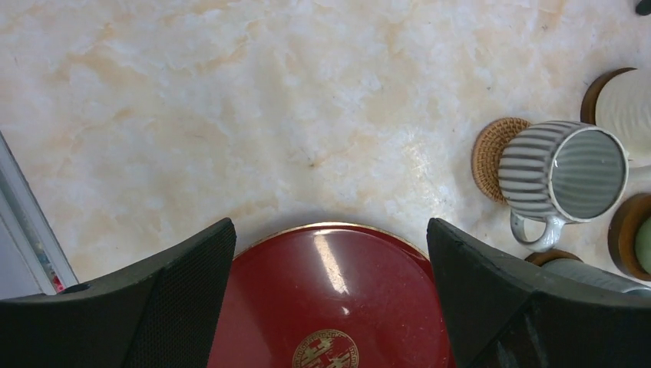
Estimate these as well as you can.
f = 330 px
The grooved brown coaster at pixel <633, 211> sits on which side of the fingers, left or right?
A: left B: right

B

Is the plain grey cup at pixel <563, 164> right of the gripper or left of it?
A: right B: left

A

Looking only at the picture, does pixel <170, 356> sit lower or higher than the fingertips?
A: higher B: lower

B

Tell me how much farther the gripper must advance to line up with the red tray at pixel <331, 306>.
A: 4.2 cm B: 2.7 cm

A

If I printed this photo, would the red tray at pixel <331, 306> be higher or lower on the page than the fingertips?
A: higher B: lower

B

